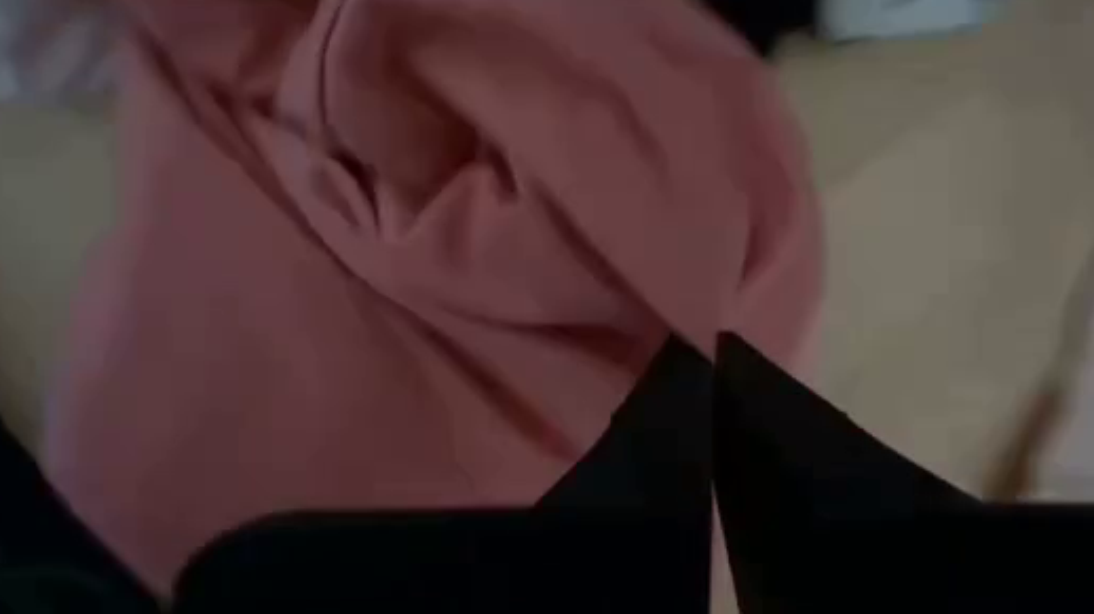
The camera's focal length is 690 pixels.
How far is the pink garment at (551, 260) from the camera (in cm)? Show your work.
True size ≈ 16.1 cm
Endpoints: (122, 209), (819, 293)
Size in pixels = √((819 − 122)² + (293 − 209)²) = 702 px
Depth = focal length × true size ÷ size in pixels = 690 × 16.1 ÷ 702 = 15.8 cm
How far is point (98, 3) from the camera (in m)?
0.144
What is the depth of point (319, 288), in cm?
15.6
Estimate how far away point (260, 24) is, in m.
0.149
